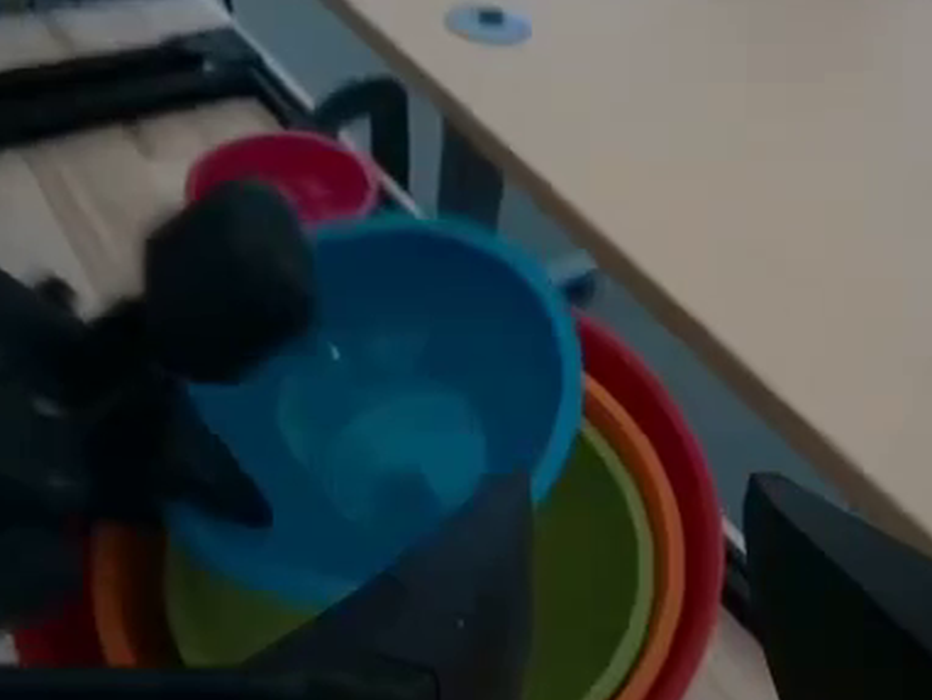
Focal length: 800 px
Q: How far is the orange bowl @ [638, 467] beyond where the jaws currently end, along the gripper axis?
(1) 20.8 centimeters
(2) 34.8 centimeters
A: 1
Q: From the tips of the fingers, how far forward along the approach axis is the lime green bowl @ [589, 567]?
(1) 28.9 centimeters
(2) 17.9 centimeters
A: 2
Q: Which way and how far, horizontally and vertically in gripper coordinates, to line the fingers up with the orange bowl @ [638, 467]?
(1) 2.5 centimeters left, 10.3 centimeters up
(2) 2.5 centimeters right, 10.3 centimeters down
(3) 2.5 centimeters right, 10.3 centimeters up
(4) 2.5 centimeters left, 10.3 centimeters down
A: 2
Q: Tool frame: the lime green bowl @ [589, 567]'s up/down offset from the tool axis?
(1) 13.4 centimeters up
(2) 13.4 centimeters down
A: 2
